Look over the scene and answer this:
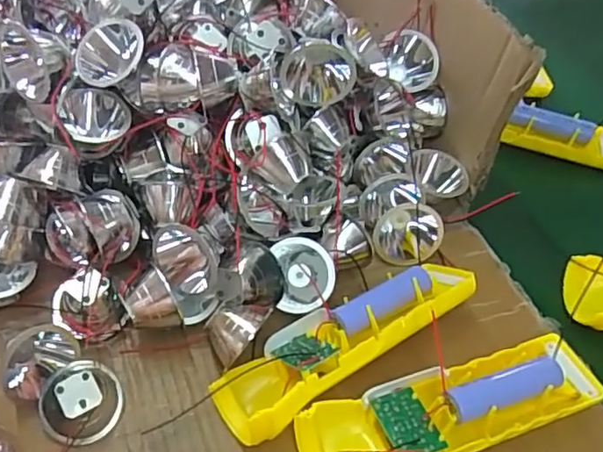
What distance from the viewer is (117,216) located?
0.329 m

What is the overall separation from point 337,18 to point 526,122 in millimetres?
186

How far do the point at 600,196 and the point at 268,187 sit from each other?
27.3 cm

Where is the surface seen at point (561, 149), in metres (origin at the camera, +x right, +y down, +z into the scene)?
(0.197, -0.058, 0.464)

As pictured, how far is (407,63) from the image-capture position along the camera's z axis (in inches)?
16.03

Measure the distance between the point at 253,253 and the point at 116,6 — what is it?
0.533 feet

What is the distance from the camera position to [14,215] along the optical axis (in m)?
0.305

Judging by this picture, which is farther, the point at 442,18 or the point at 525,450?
the point at 442,18

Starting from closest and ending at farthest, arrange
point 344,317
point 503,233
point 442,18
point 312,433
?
1. point 312,433
2. point 344,317
3. point 442,18
4. point 503,233

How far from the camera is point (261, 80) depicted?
13.24 inches

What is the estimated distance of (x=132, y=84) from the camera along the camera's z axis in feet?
1.141

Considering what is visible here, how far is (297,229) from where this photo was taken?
35.2cm

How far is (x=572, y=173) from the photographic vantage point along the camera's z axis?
469mm

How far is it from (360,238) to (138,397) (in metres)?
0.158

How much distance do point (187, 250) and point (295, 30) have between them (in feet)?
0.519

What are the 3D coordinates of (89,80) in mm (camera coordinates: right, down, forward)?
(-120, -83, 324)

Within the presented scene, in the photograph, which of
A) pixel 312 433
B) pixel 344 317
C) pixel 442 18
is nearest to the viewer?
pixel 312 433

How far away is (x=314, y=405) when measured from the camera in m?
0.293

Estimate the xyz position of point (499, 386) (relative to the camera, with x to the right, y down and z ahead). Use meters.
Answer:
(0.099, 0.081, 0.303)

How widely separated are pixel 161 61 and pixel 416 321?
20.5 centimetres

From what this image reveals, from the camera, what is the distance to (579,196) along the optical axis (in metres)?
0.462

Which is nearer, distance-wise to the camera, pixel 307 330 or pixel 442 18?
pixel 307 330

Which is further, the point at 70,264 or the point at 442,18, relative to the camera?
the point at 442,18
